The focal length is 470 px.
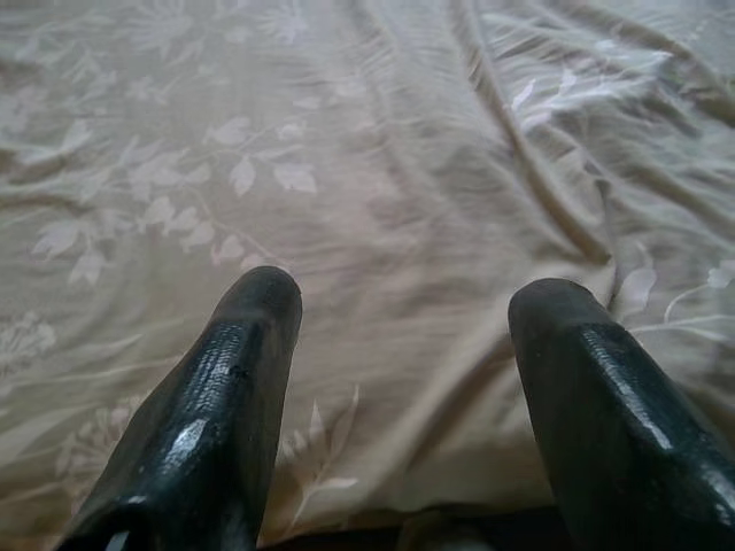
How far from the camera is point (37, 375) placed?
0.994 feet

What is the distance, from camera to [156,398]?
6.3cm

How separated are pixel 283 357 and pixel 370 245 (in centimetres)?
25.1

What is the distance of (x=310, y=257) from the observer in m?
0.335

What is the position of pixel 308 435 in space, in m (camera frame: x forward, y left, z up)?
(0.286, 0.037, -0.099)

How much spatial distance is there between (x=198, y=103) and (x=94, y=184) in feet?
0.378

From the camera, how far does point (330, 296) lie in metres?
0.320

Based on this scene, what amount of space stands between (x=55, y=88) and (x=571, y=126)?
0.468 metres

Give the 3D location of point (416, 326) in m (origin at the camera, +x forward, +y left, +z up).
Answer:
(0.308, -0.032, -0.033)

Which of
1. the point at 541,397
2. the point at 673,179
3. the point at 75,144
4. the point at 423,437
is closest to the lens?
the point at 541,397

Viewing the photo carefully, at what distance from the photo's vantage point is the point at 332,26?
46.6 cm

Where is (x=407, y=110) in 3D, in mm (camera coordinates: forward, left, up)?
(400, -33, 144)

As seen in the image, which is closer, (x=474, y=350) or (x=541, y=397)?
(x=541, y=397)

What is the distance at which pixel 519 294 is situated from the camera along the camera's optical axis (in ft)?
0.340

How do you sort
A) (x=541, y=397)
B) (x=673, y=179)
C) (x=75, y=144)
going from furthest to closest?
(x=75, y=144), (x=673, y=179), (x=541, y=397)

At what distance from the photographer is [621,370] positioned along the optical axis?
65mm

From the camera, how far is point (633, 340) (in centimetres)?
7.2

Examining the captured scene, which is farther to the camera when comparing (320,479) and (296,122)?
(296,122)

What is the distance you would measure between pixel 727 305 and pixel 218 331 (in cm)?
34.9

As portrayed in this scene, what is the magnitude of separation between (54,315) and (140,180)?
124 mm

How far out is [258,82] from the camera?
430 mm

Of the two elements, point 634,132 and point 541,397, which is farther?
point 634,132

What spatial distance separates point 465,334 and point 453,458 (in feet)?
0.254
